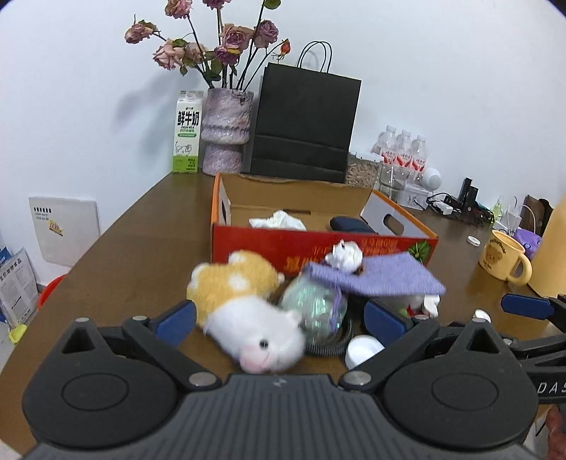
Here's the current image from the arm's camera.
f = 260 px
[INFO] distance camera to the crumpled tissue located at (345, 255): 27.2 cm
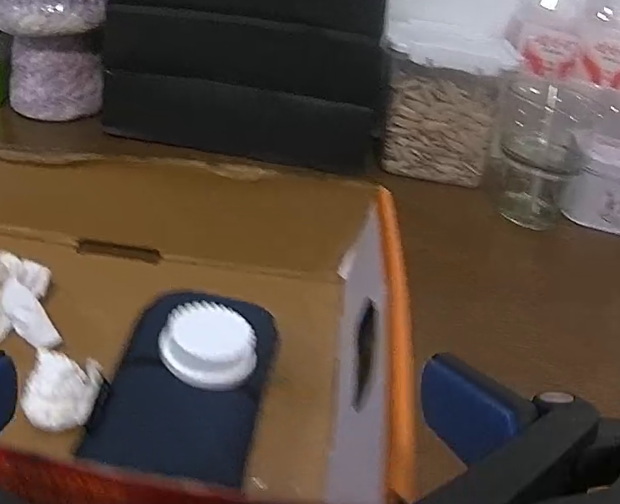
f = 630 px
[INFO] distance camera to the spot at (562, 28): 52.6 cm
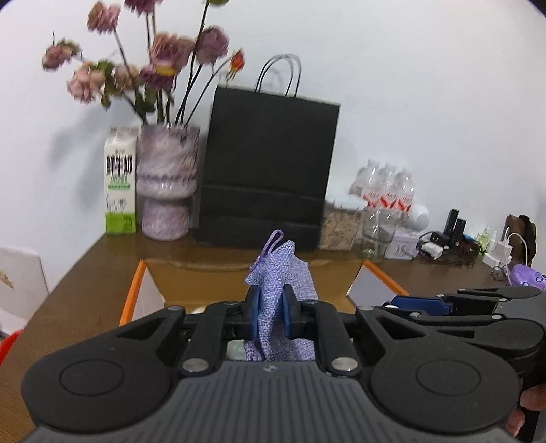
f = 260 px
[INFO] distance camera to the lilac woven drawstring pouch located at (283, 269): 14.7 cm
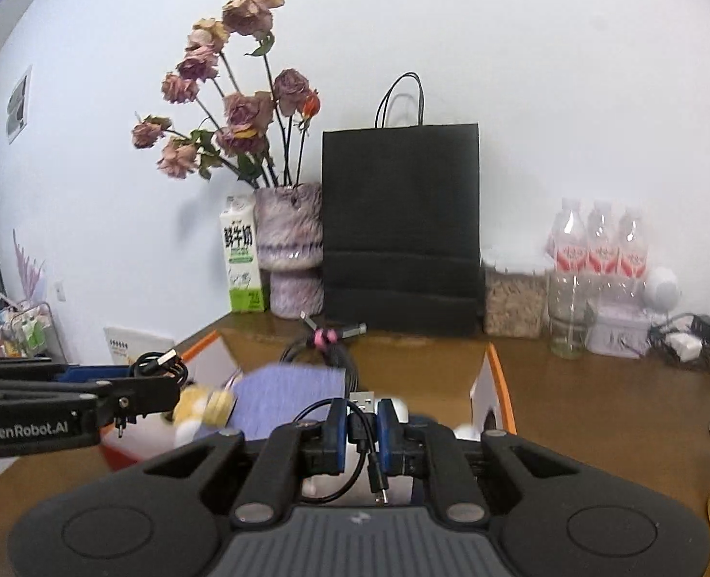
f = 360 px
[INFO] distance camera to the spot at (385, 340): 38.6 cm
